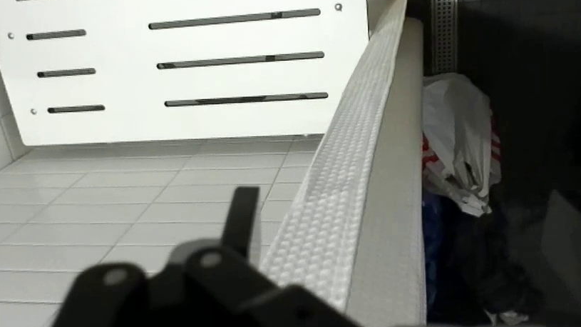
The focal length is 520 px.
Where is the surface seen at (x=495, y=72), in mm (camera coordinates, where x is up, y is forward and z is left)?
(282, 1594, -636)

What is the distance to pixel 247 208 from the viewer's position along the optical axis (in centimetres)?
14.1

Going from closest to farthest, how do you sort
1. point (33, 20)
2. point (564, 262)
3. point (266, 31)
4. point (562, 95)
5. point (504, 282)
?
point (564, 262) < point (266, 31) < point (33, 20) < point (562, 95) < point (504, 282)

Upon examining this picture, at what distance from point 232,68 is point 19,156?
2.242 feet

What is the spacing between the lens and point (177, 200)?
106.3cm

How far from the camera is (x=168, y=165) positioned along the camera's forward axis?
125.2 centimetres

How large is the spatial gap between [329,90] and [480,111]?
1.927ft

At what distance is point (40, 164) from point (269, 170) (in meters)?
0.636

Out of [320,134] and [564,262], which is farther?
[320,134]

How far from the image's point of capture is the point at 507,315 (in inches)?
74.20

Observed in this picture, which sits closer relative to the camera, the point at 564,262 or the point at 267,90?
the point at 564,262

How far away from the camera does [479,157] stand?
1.444 meters

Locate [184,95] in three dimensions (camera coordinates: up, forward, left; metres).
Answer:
(0.161, 1.240, 0.248)

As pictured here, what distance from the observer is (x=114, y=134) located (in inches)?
52.40

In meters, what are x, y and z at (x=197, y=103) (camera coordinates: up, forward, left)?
(0.142, 1.243, 0.220)

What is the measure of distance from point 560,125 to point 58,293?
148.9 cm

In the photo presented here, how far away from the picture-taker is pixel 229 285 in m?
0.106

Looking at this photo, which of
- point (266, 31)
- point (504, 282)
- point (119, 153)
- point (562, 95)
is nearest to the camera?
point (266, 31)

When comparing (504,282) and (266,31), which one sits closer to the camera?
(266,31)

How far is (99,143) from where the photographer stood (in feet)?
4.735

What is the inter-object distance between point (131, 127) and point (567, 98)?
4.217ft

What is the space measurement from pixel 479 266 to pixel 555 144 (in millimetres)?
489

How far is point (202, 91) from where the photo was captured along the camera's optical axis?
1227 millimetres
